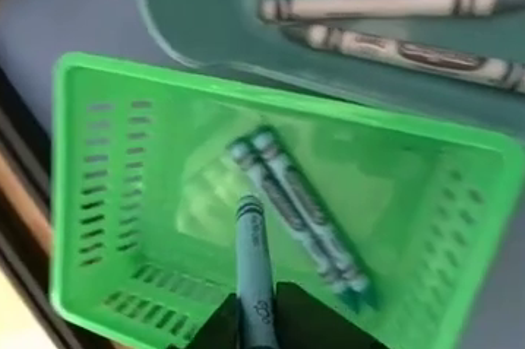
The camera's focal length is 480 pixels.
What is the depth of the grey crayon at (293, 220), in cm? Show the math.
Actual size ≈ 9.0 cm
Endpoints: (234, 141), (358, 308)
Apparent size = sqrt((358 - 234)^2 + (308 - 141)^2) = 208 px
Depth = focal length * actual size / apparent size = 480 * 9.0 / 208 = 20.8 cm
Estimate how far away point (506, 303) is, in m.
0.185
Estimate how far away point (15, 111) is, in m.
0.250
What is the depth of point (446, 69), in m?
0.160
